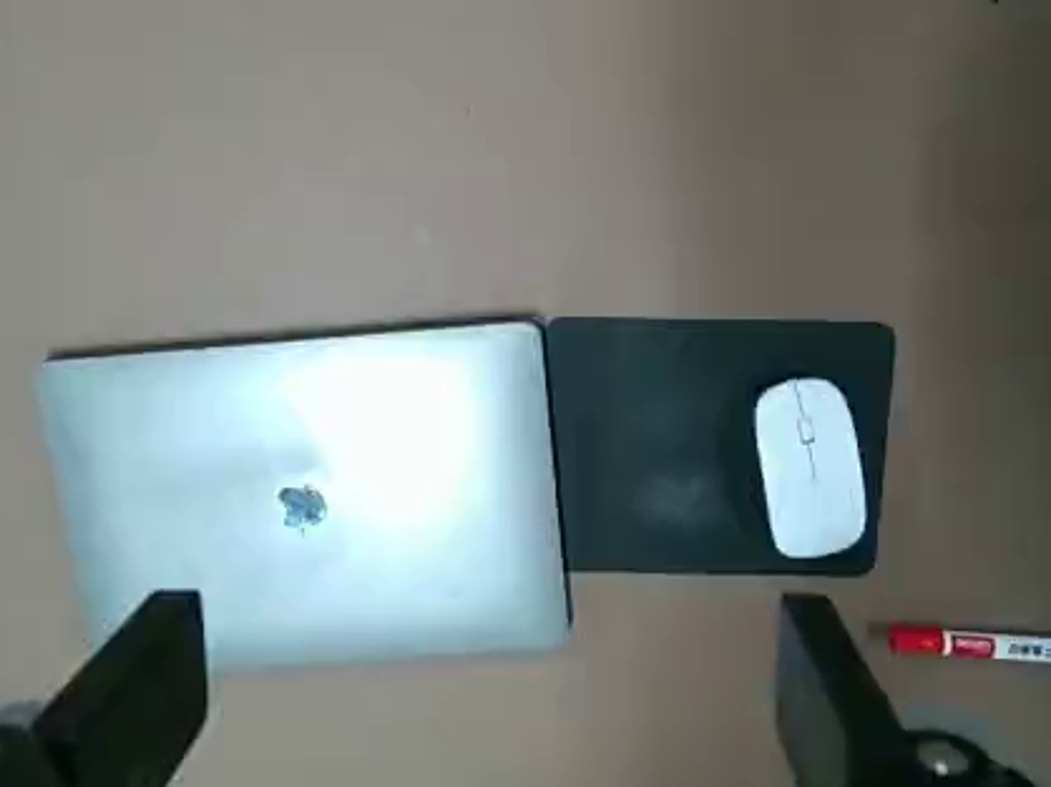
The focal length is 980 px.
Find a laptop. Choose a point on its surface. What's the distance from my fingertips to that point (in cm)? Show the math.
Where the fingertips would meet: at (498, 607), depth ≈ 15.6 cm
Laptop: at (348, 489), depth ≈ 59.6 cm
Forward = object depth - fingertip depth = 59.6 - 15.6 = 44.0 cm
Right of the fingertips ≈ -11.5 cm
Down from the fingertips ≈ 7.1 cm
Distance = √(forward² + right² + down²) = √(44.0² + (-11.5)² + 7.1²) = 46.0 cm
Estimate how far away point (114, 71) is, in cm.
55.6
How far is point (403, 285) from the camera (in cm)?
58.0
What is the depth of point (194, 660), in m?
0.140
